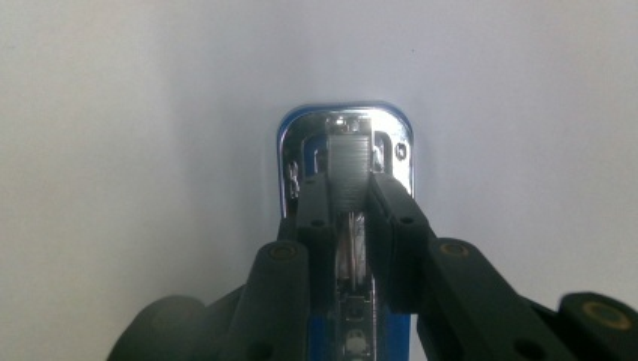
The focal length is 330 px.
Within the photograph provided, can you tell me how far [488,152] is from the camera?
0.144 meters

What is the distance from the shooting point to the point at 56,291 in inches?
6.15

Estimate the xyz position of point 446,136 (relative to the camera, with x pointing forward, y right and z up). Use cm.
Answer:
(14.3, 5.6, 1.9)

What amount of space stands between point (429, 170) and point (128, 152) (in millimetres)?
136

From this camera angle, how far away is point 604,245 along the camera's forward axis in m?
0.147

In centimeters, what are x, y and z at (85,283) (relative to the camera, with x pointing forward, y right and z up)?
(15.6, -11.2, -5.0)

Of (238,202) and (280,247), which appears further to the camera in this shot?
(238,202)

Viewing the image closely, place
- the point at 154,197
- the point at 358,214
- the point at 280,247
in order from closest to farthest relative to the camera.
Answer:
the point at 280,247 < the point at 358,214 < the point at 154,197

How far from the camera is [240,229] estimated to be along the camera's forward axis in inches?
5.93

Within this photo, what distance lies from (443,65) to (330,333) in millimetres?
116

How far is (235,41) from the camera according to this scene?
141 mm

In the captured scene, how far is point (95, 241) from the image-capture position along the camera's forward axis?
0.153 m

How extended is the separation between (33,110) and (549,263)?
0.245m

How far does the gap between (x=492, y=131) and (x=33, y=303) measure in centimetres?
22.9

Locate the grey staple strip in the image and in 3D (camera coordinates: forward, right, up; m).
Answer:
(346, 175), at (0.103, 0.009, 0.002)

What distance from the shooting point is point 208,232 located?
0.496 ft

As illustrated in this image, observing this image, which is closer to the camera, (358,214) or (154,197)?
(358,214)

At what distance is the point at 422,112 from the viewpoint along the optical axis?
14.2cm
